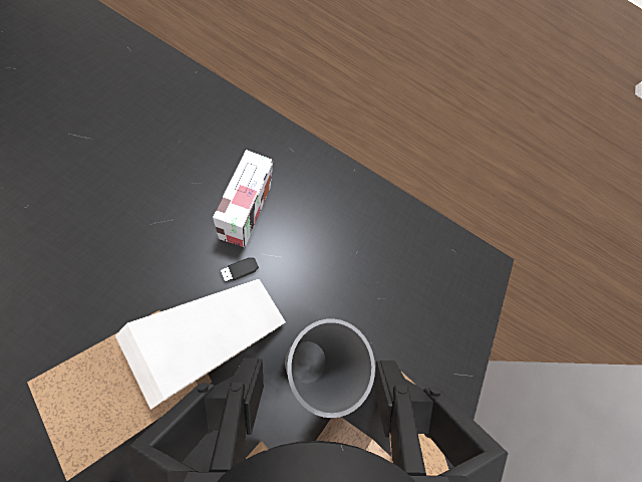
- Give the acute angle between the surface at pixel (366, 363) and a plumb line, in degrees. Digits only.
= 7
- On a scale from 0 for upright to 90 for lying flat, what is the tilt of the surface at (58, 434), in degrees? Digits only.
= 90
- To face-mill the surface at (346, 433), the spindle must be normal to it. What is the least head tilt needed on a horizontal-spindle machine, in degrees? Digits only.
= 0
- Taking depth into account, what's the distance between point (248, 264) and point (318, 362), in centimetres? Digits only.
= 13.6
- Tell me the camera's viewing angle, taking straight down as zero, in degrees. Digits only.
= 25
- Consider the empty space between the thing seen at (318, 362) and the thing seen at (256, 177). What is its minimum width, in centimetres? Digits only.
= 12.0
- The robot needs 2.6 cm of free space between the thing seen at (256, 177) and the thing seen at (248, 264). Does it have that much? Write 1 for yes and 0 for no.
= 0
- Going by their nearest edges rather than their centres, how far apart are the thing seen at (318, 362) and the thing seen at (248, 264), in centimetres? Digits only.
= 9.3
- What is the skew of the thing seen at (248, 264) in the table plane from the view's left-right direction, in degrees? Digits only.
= 27
